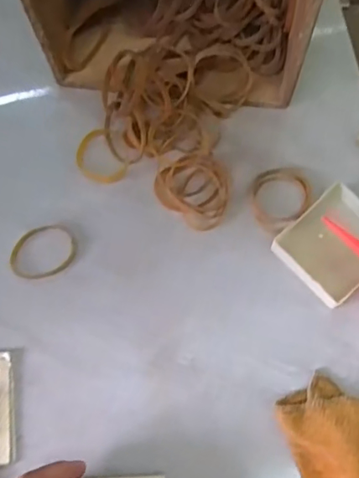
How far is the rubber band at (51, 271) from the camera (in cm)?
41.2
